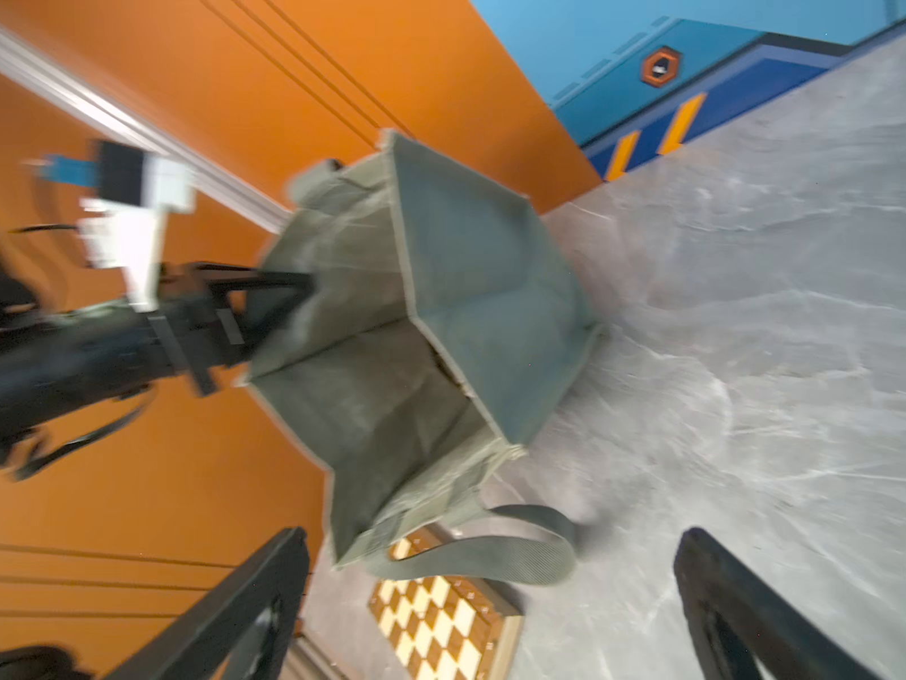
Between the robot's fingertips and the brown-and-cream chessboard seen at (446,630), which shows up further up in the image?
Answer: the robot's fingertips
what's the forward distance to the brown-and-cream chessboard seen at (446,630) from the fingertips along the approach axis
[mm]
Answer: 189 mm
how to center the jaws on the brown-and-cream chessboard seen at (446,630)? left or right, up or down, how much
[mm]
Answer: left: 54 mm, down: 395 mm
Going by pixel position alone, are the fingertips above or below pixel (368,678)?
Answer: above
